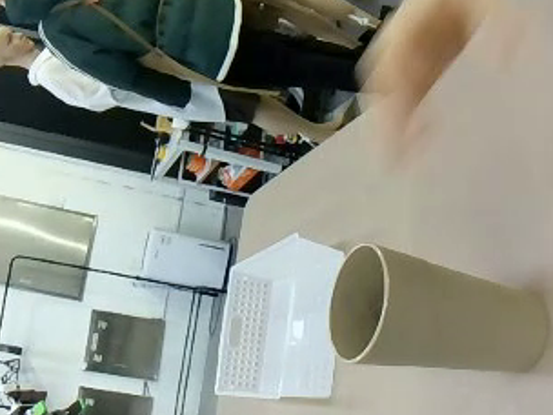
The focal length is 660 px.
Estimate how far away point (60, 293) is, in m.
4.19
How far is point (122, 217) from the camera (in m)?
4.39
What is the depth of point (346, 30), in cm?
255.1
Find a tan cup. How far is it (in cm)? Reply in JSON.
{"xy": [402, 308], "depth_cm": 43.1}
